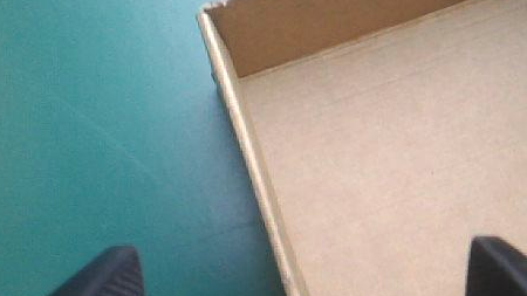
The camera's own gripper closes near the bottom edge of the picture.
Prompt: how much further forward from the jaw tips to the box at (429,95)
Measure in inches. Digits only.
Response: 8.4

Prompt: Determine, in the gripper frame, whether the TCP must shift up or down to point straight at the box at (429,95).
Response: down

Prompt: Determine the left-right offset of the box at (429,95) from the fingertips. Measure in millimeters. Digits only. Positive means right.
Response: 75

